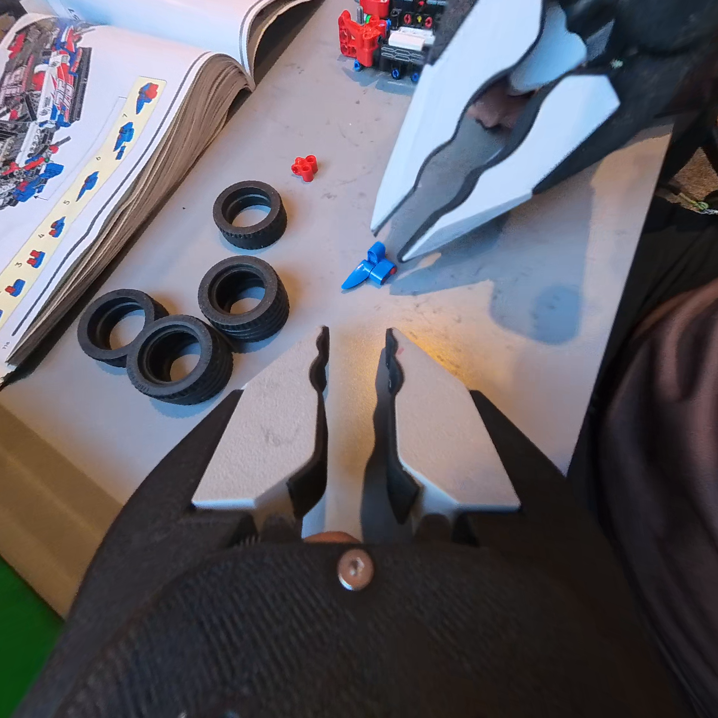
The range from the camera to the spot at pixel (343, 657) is 1.6 inches.
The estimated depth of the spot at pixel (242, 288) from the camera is 7.0 inches.
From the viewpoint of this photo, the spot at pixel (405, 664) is 1.6 inches away.
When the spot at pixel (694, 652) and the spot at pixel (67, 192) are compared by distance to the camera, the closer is the spot at pixel (694, 652).
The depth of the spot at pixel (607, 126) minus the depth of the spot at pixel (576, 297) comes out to -1.9 inches.
